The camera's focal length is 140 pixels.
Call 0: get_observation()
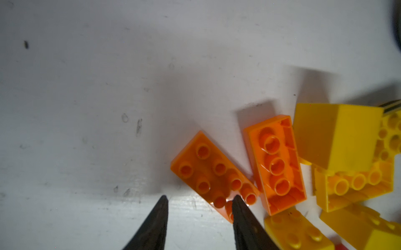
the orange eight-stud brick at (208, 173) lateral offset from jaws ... right by 0.7 centimetres
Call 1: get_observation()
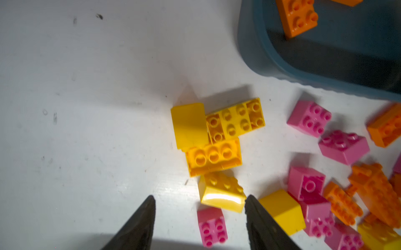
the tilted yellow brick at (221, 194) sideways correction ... right by 2.4 centimetres
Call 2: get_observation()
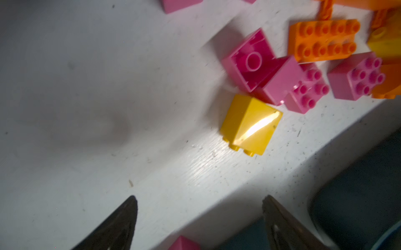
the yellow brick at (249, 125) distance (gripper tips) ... 6.6 centimetres
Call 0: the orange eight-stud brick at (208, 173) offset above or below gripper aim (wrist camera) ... up by 1.5 centimetres
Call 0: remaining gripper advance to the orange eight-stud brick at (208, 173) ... 1.0 centimetres
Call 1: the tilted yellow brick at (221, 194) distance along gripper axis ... 4.0 centimetres
